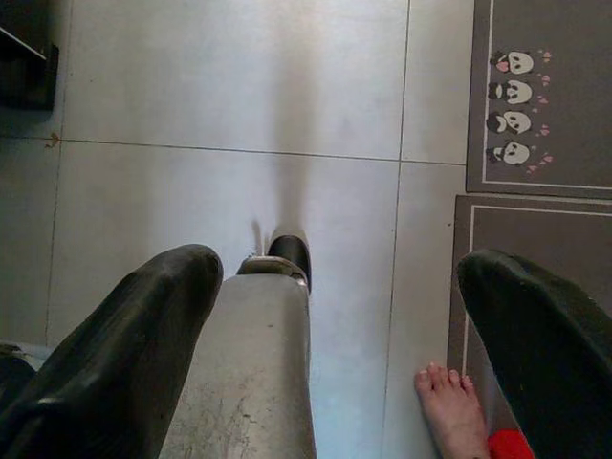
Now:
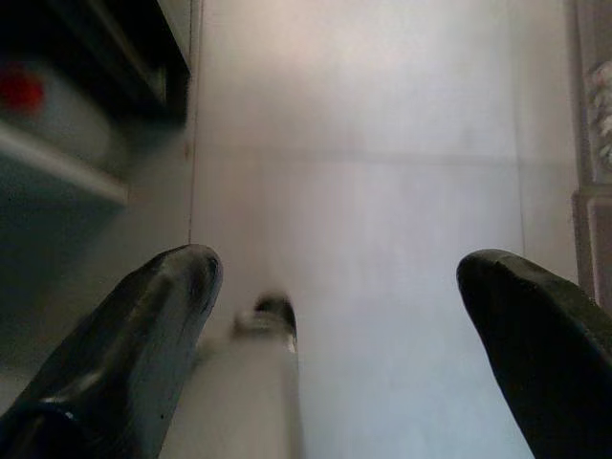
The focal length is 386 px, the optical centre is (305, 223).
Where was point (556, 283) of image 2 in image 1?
on the gripper
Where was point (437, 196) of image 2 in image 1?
[307, 192]
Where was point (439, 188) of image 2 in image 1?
[309, 184]
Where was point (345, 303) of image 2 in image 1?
hidden
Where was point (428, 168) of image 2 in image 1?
[300, 162]
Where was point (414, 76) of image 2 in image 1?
[291, 61]
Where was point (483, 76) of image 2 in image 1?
[368, 63]
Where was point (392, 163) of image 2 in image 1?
[261, 155]
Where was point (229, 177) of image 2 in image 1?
[96, 165]
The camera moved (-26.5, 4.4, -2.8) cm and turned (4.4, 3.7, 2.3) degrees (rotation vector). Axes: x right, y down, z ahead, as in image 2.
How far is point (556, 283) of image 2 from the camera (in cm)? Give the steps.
Match in image 1: it moves with the camera, so can't triangulate
Depth ≈ 7.2 cm
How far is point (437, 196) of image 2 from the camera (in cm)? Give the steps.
Match in image 1: (307, 192)
Lens distortion: small
With the camera's turn undone = (307, 192) rotated by (-4.4, -3.7, -2.3) degrees = (281, 222)
Parallax in x = 281 − 437 = -156 px
Pixels from centre = 281 − 305 = -24 px
Depth = (focal length × move right − pixels from centre × move ahead) ÷ parallax = (386 × (-26.5) − (-24) × (-2.8)) ÷ (-156) = (-10229 − 67.2) ÷ (-156) = -10296.2 ÷ (-156) = 66.0 cm
